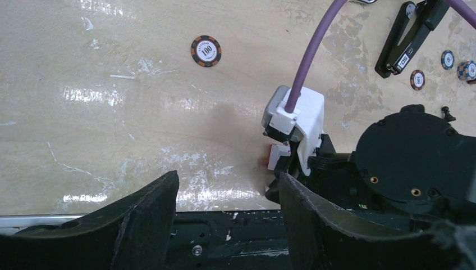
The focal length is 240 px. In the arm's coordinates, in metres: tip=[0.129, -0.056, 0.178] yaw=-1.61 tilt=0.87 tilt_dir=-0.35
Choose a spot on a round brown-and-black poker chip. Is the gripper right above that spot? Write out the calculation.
Round brown-and-black poker chip: at (205, 50)
Where the gripper would land: (187, 152)
Gap right in the picture ≈ 0.022 m
Gap up in the picture ≈ 0.130 m
Picture right, in the arm's axes = (cos(yaw), sin(yaw)) = (cos(-1.61), sin(-1.61)) = (-0.039, -0.999)
Picture up, in the arm's axes = (-sin(yaw), cos(yaw)) = (0.999, -0.039)
Move = gap right × picture right + gap up × picture up = 0.022 × (-0.039, -0.999) + 0.130 × (0.999, -0.039) = (0.129, -0.027) m
Target = tip + move = (0.129, -0.056) + (0.129, -0.027) = (0.258, -0.083) m
Distance to move = √(0.129² + (-0.027)²) = 0.132 m
Lined up (within 0.02 m)? 0.132 ≥ 0.02, so no
